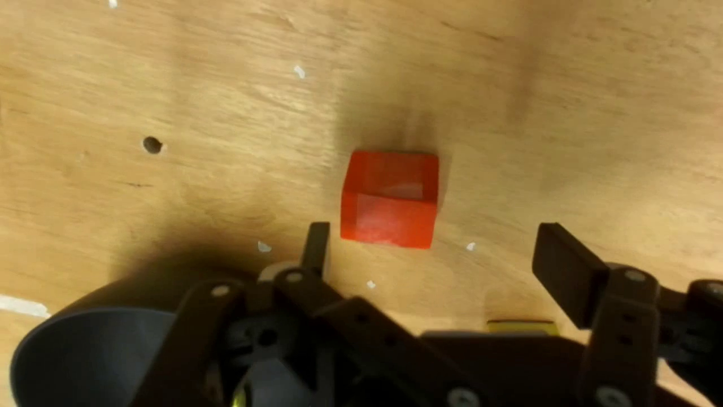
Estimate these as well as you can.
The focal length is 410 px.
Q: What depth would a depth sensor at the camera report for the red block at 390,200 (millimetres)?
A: 168 millimetres
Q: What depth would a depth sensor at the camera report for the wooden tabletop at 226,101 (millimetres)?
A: 191 millimetres
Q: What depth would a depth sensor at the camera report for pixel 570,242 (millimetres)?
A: 142 millimetres
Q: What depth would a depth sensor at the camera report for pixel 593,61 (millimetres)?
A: 166 millimetres
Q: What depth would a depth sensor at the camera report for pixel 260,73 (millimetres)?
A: 183 millimetres
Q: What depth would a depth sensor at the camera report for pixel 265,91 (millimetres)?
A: 187 millimetres
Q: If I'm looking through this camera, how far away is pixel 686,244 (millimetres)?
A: 200 millimetres
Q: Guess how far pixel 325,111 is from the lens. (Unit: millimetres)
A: 188 millimetres
